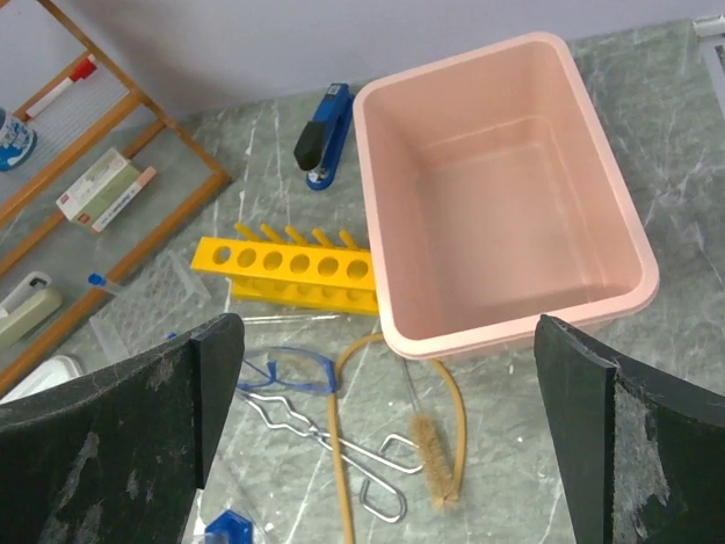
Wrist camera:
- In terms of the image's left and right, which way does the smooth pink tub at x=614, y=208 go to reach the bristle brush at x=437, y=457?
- left
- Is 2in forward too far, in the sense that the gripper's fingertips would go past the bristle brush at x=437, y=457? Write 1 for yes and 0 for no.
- 0
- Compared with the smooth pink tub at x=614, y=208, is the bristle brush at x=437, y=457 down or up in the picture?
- down
